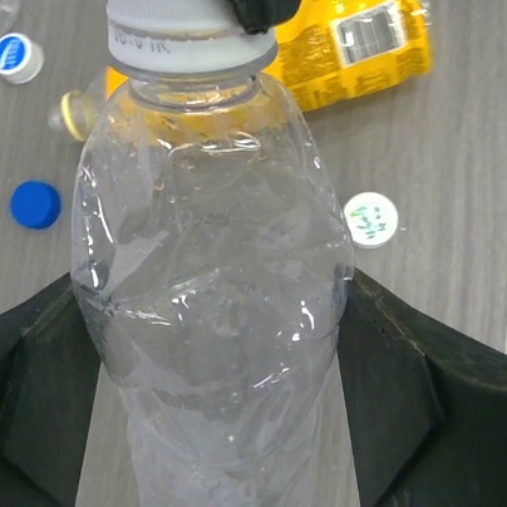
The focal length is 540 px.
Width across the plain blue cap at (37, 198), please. 3.2cm.
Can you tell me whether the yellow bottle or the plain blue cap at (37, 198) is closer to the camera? The yellow bottle.
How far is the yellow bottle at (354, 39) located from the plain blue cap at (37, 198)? 21.0cm.
